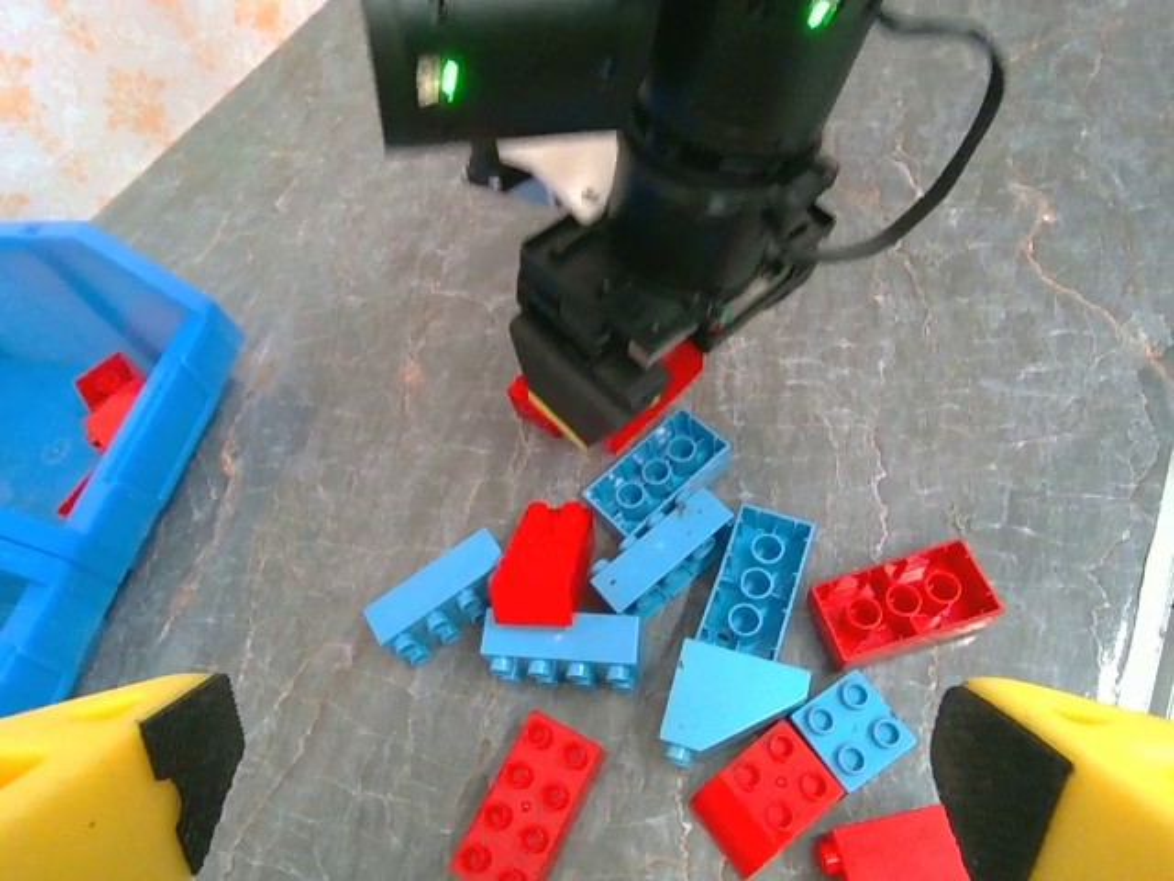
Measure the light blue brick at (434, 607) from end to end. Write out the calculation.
Physical size ≈ 5.7 cm
Endpoints: (382, 644), (496, 564)
Size in the image = √((496 − 382)² + (644 − 564)²) = 139 px
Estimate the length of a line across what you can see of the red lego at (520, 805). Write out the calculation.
Physical size ≈ 3.3 cm
Endpoints: (489, 789), (567, 831)
Size in the image = √((567 − 489)² + (831 − 789)²) = 89 px
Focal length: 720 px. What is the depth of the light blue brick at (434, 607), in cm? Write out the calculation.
Distance = focal length × physical size ÷ size in the image = 720 × 5.7 ÷ 139 = 29.5 cm
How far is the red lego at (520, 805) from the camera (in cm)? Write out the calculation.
Distance = focal length × physical size ÷ size in the image = 720 × 3.3 ÷ 89 = 26.7 cm
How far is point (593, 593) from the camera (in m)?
0.320
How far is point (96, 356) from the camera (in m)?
0.447
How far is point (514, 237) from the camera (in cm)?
45.5
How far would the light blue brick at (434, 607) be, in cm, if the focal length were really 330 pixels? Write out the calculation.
Distance = focal length × physical size ÷ size in the image = 330 × 5.7 ÷ 139 = 13.5 cm
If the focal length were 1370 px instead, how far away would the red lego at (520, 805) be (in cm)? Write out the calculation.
Distance = focal length × physical size ÷ size in the image = 1370 × 3.3 ÷ 89 = 50.8 cm
